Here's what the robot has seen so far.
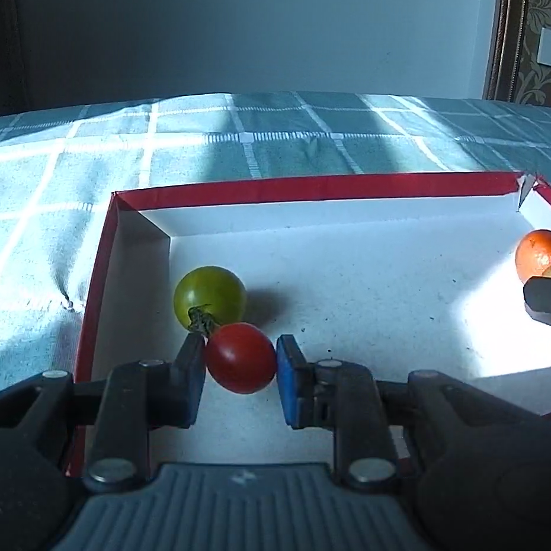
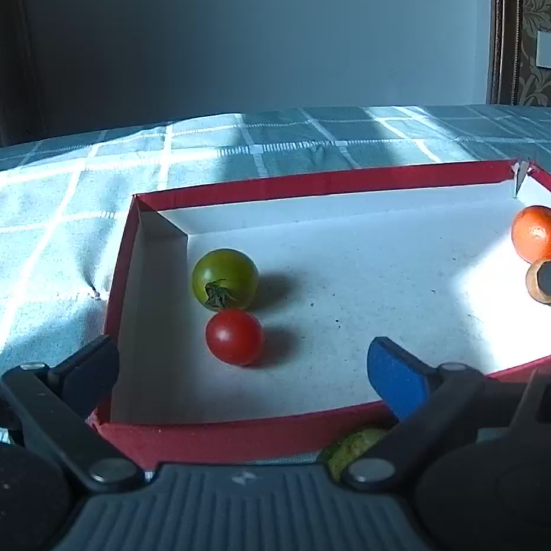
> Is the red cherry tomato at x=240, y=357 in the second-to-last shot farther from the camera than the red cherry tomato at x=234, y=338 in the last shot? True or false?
false
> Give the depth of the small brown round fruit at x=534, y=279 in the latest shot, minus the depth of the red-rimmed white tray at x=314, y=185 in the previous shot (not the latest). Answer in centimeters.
-6.9 cm
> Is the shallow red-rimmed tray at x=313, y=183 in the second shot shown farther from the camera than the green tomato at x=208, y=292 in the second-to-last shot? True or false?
true
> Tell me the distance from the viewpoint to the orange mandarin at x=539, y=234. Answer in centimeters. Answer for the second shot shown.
23.6 cm
